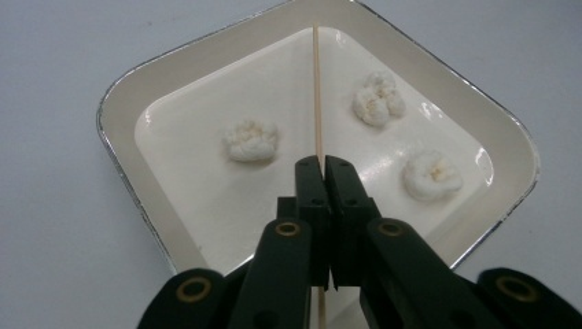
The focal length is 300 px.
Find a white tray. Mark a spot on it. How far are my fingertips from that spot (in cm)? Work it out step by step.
Where the fingertips would meet: at (316, 184), depth ≈ 11.4 cm
White tray: at (235, 77), depth ≈ 16.1 cm
Forward = object depth - fingertip depth = 16.1 - 11.4 = 4.7 cm
Right of the fingertips ≈ -4.0 cm
Down from the fingertips ≈ -5.5 cm
Total distance = √(forward² + right² + down²) = √(4.7² + (-4.0)² + (-5.5)²) = 8.3 cm
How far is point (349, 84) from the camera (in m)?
0.161
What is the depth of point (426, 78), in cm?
15.4
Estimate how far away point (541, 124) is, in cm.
15.5
